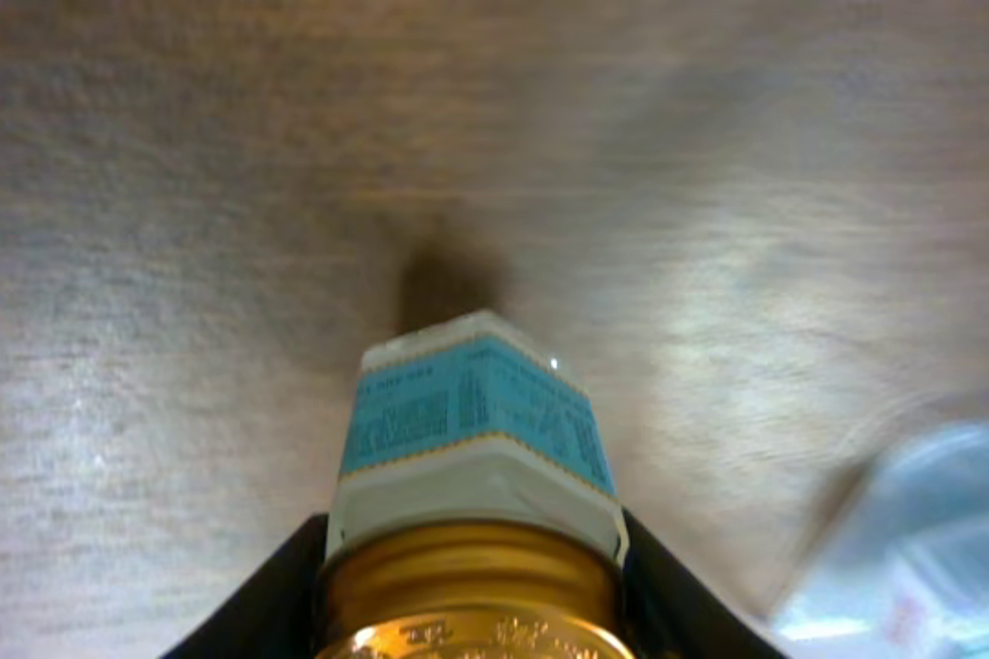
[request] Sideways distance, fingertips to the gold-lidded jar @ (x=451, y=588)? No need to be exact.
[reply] Left 2 millimetres.
